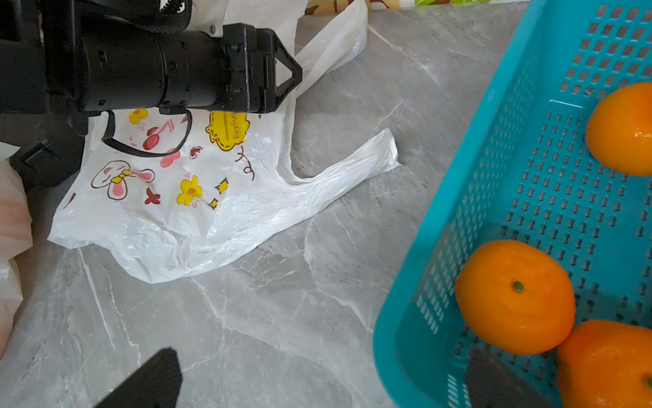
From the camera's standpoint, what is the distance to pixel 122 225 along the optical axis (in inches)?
13.86

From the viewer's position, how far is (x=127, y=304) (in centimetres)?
34.5

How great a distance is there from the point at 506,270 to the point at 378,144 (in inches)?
6.31

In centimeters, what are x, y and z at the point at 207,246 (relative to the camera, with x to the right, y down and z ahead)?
(-13.3, 4.3, 34.5)

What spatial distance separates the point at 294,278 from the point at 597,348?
0.232 metres

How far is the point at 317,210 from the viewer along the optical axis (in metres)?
0.337

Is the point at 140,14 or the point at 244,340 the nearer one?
the point at 140,14

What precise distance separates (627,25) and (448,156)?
0.171 meters

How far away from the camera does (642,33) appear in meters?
0.258

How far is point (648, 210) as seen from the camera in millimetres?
264

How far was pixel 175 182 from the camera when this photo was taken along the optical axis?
391 millimetres

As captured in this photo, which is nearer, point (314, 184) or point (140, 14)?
point (140, 14)

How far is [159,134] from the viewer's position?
0.424 m

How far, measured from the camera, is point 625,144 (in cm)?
25.5

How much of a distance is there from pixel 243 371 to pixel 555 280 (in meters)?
0.261

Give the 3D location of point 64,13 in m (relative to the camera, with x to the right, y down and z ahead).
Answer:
(-0.145, -0.098, 0.163)

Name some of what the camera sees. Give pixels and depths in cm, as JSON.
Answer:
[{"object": "teal basket", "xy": [502, 183], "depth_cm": 29.6}]

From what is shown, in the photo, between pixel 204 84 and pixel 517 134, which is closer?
pixel 204 84
